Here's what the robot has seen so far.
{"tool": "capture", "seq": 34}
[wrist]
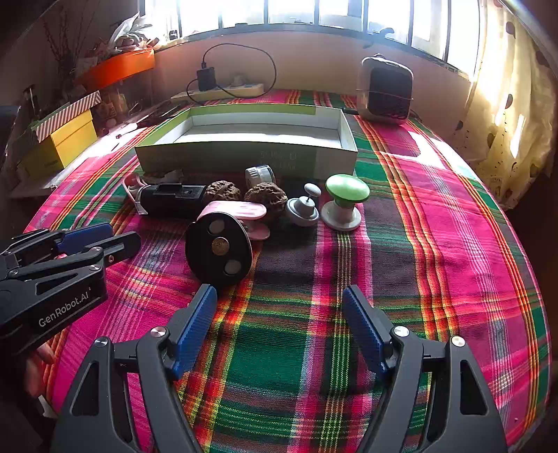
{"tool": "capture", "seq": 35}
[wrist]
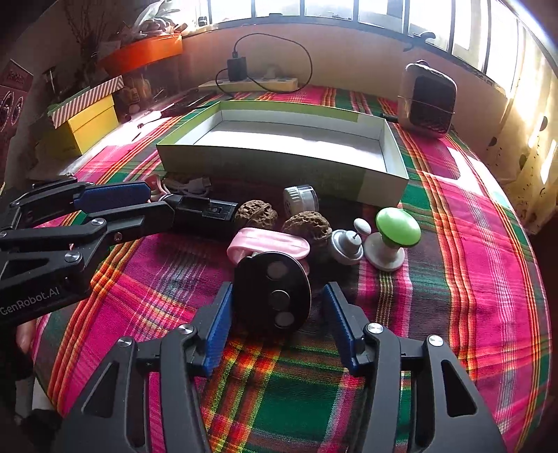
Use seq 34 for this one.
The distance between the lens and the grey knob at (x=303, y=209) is 151 millimetres.
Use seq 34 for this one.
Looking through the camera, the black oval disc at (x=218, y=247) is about 125 millimetres away.
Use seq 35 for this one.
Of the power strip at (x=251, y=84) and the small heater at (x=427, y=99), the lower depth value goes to the small heater.
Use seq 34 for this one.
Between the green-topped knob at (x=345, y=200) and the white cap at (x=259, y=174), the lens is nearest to the green-topped knob.
